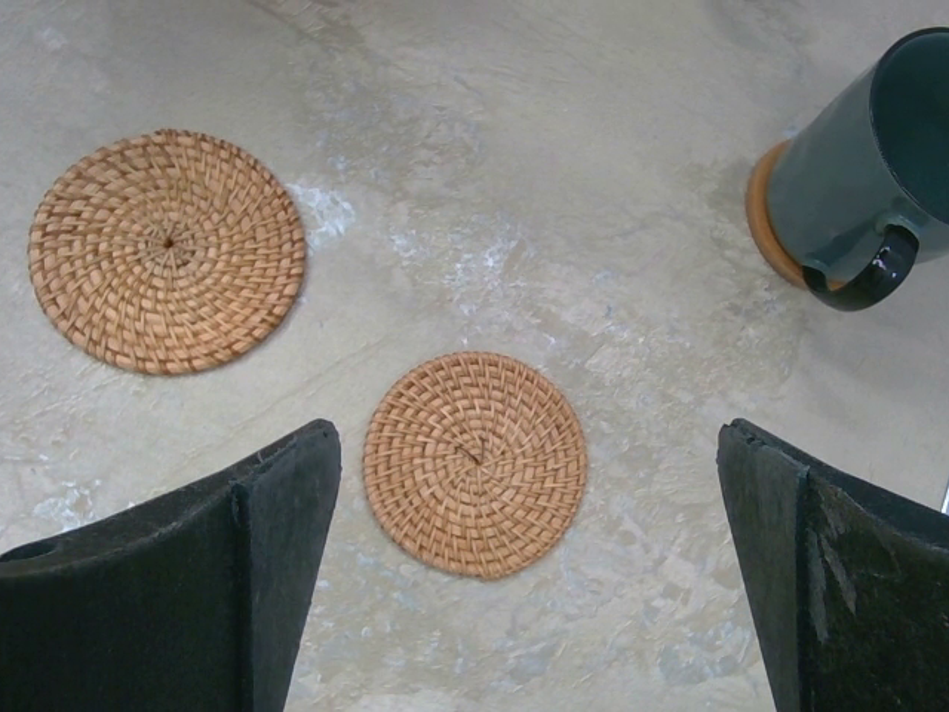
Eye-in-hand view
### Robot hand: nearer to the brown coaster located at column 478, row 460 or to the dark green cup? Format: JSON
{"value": "brown coaster"}

